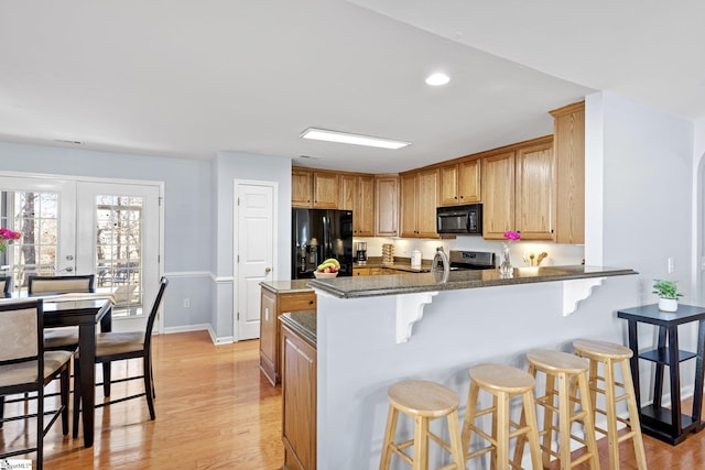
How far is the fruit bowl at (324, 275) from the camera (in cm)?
328.3
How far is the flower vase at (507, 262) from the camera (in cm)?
213.1
